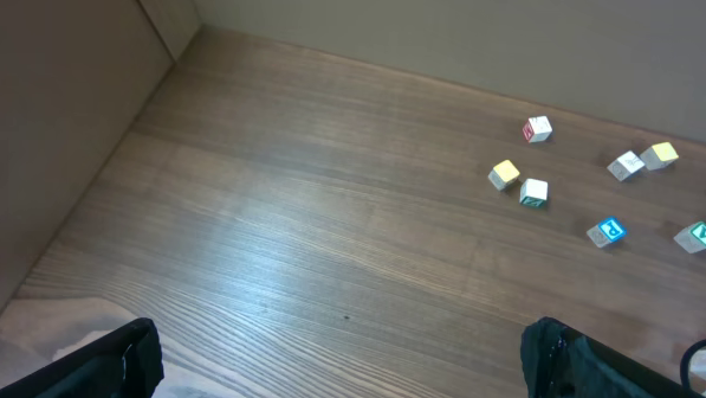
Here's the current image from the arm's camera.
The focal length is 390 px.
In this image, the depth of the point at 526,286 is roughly 22 in.
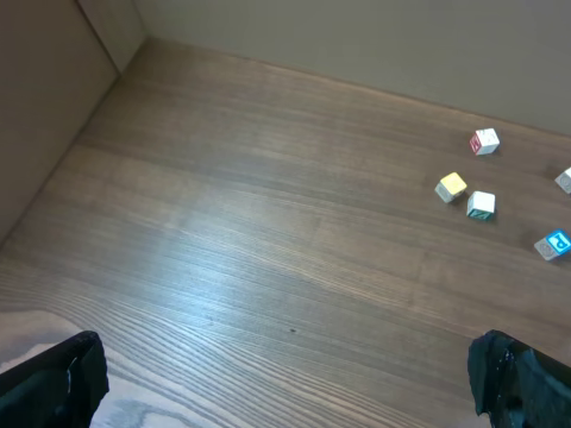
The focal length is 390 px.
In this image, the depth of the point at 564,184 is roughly 23 in.
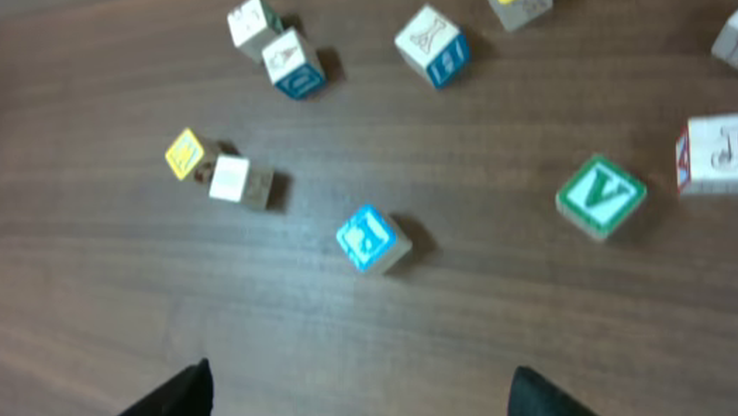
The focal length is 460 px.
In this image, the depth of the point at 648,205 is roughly 9 in.
